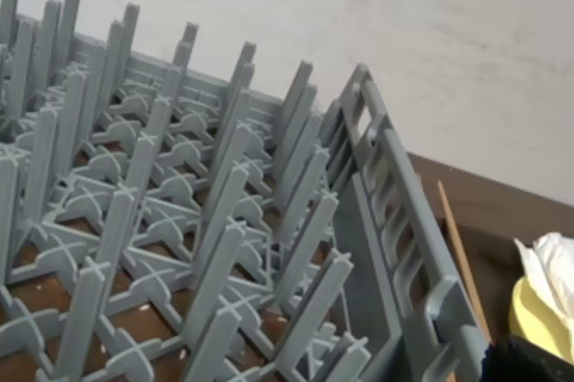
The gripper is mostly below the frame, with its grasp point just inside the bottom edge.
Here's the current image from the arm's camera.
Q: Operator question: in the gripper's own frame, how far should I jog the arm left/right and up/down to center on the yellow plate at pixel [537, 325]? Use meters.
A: Aligning the claw with the yellow plate at pixel [537, 325] in the gripper's own frame takes 0.238 meters to the right and 0.207 meters down.
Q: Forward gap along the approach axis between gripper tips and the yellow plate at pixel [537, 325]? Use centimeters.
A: Around 24.3 centimeters to go.
